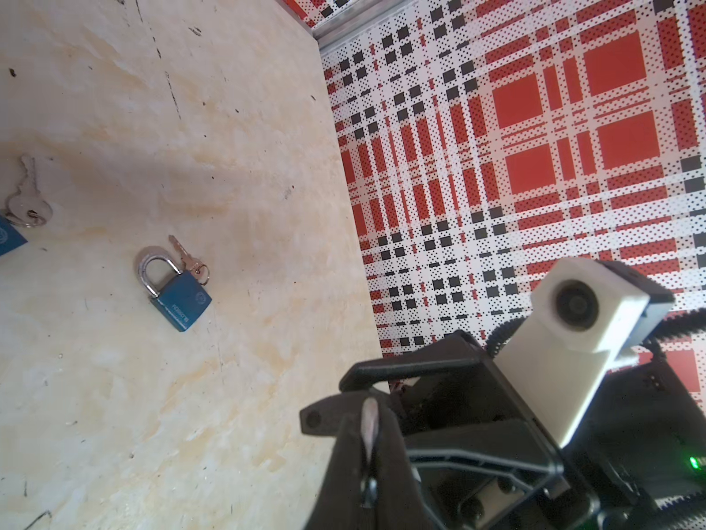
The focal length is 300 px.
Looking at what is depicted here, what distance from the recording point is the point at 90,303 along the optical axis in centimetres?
21.6

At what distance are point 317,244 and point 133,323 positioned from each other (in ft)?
0.894

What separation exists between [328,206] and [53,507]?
431mm

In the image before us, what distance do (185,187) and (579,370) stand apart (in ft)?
1.080

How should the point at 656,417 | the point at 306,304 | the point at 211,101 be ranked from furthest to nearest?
the point at 306,304 > the point at 211,101 > the point at 656,417

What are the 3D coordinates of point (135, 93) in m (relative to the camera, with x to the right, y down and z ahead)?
(-0.188, -0.139, 0.267)

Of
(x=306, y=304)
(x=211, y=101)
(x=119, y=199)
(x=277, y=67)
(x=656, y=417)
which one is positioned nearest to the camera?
(x=656, y=417)

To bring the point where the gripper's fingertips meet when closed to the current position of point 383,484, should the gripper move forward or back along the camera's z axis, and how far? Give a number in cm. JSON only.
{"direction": "back", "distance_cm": 2.9}

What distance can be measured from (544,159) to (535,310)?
19.05 inches

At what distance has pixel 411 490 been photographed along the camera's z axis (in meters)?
0.064

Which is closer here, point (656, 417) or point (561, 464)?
point (561, 464)

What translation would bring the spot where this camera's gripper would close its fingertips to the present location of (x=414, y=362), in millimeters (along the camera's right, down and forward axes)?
(25, -7, 45)

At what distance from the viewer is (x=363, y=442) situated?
0.265 feet

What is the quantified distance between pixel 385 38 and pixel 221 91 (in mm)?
407

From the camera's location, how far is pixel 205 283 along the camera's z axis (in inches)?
11.21

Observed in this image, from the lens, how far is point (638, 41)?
431 millimetres

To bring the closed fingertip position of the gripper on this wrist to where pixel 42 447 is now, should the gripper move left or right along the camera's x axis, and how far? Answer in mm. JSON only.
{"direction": "left", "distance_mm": 186}

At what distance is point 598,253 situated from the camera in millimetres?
491

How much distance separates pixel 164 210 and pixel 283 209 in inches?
6.38

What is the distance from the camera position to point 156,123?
279mm

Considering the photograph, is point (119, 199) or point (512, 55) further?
point (512, 55)

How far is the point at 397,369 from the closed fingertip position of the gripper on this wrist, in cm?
4.7

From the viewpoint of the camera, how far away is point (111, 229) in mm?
235

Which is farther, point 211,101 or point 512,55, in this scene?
point 512,55

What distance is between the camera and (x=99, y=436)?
0.685ft

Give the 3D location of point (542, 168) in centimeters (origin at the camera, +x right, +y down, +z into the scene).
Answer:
(33.7, -16.0, 50.8)

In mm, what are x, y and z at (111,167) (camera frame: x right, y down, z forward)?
(-188, -72, 242)
